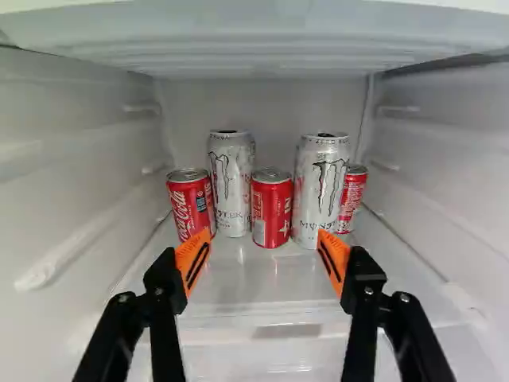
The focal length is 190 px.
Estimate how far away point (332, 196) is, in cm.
23.3
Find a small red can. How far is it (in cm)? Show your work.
Location: (271, 183)
Edges: (251, 207), (290, 207)
Size in the image = 290 - 251 = 39 px
Real size ≈ 5.2 cm
Depth = focal length * real size / size in the image = 190 * 5.2 / 39 = 25.3 cm
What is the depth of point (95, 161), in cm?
19.3
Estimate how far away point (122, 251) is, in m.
0.231
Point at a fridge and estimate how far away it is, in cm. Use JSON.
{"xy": [117, 87], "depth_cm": 22.2}
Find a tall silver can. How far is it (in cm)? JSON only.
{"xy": [231, 147], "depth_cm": 23.4}
